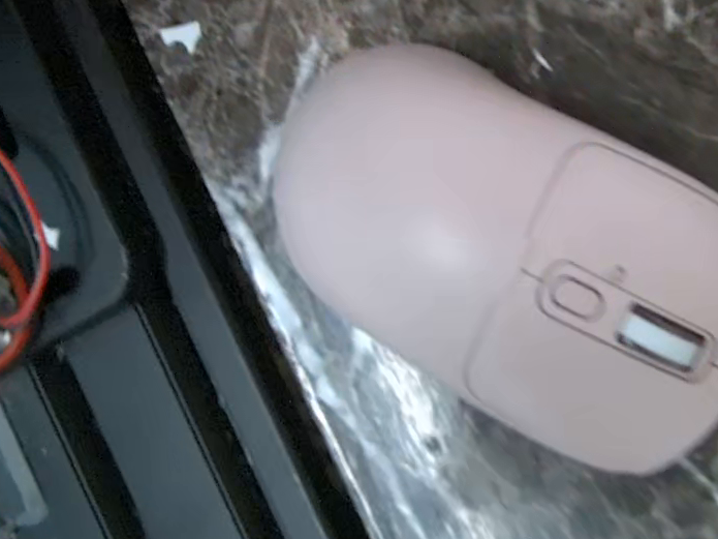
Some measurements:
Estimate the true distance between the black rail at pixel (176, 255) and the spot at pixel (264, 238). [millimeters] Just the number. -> 21
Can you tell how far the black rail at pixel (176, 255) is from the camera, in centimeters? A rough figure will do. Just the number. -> 18
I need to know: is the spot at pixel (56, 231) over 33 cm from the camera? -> no
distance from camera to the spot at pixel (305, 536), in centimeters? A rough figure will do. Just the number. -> 18
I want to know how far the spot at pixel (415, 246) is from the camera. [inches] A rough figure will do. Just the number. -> 5
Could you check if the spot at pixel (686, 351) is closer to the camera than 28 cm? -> yes
